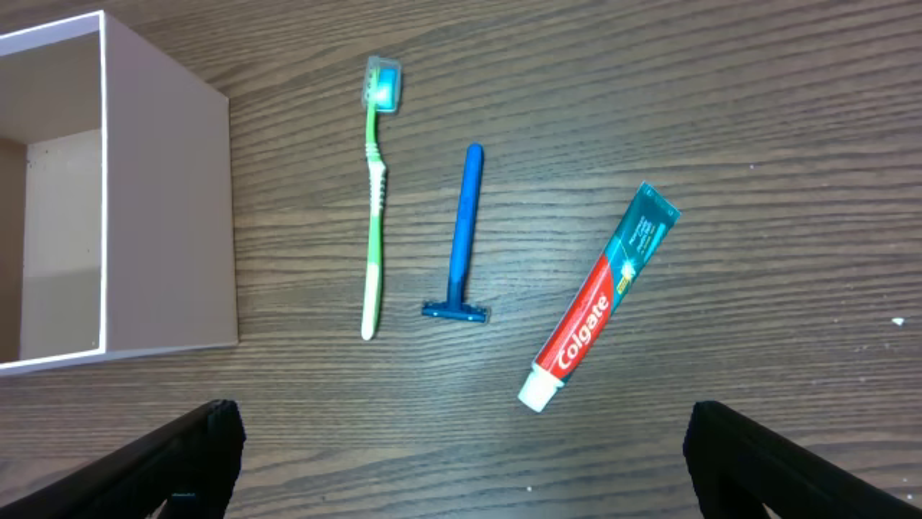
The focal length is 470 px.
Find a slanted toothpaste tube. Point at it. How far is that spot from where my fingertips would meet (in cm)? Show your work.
Where the fingertips would meet: at (455, 429), depth ≈ 9.5 cm
Slanted toothpaste tube: at (651, 215), depth ≈ 27.5 cm
Forward = object depth − fingertip depth = 27.5 − 9.5 = 18.0 cm
Right of the fingertips ≈ 11.5 cm
Down from the fingertips ≈ -5.9 cm
Total distance = √(forward² + right² + down²) = √(18.0² + 11.5² + (-5.9)²) = 22.2 cm
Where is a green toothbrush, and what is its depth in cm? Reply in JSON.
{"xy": [382, 72], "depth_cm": 32.0}
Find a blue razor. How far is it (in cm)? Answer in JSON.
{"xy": [453, 309], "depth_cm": 29.0}
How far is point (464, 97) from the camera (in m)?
0.319
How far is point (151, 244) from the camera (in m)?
0.260
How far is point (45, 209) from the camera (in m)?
0.367
